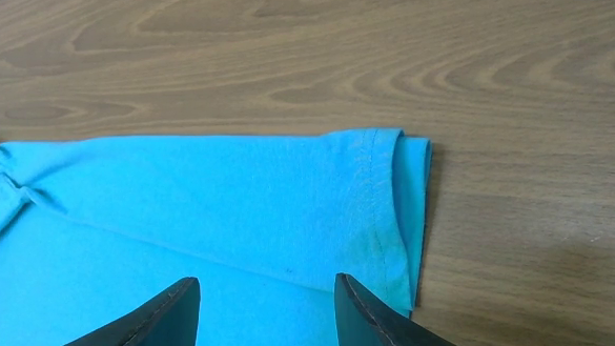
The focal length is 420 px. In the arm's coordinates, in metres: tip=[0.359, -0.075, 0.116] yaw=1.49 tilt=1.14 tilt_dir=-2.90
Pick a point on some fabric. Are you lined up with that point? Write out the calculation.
Fabric: at (95, 223)
Going straight down, the gripper lands at: (365, 288)
Gap right in the picture ≈ -0.246 m
Gap up in the picture ≈ 0.061 m
Picture right, in the arm's axes = (cos(yaw), sin(yaw)) = (cos(1.49), sin(1.49)) = (0.081, 0.997)
Picture up, in the arm's axes = (-sin(yaw), cos(yaw)) = (-0.997, 0.081)
Move = gap right × picture right + gap up × picture up = -0.246 × (0.081, 0.997) + 0.061 × (-0.997, 0.081) = (-0.081, -0.240) m
Target = tip + move = (0.359, -0.075) + (-0.081, -0.240) = (0.278, -0.315) m
Length of the move = √((-0.081)² + (-0.240)²) = 0.253 m
Lined up (within 0.02 m)? 0.253 ≥ 0.02, so no
